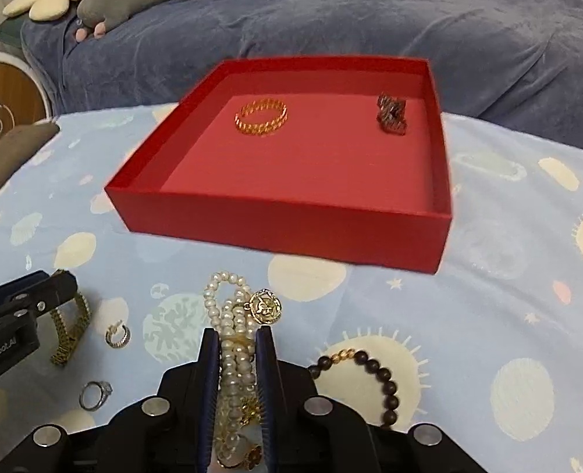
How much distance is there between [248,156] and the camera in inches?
12.88

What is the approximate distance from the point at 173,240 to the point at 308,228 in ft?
0.37

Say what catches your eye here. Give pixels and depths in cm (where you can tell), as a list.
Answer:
- dark beaded bracelet [376, 379]
- gold chain ring [262, 116]
- red box [283, 231]: 22.4 cm
- silver ring [95, 394]
- pearl necklace [230, 327]
- gold medallion [266, 307]: 14.1 cm

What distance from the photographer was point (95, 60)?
0.89 metres

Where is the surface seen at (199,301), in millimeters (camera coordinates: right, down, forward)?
(-59, 42, 224)

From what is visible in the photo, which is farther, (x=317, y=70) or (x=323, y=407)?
(x=317, y=70)

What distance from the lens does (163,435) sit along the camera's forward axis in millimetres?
65

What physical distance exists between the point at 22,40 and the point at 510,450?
151.0cm

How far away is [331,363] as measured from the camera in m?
0.19

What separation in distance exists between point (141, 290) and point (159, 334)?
0.04 metres

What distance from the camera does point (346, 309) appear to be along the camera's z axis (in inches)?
8.23

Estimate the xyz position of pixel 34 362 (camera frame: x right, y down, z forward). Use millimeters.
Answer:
(-182, 92, 198)

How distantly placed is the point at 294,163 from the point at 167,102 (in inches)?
29.78

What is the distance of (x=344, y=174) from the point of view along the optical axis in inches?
11.48

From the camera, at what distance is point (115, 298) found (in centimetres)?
23.1

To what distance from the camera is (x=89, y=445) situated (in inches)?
2.28

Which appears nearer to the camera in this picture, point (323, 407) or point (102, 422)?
point (323, 407)

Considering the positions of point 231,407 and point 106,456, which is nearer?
point 106,456
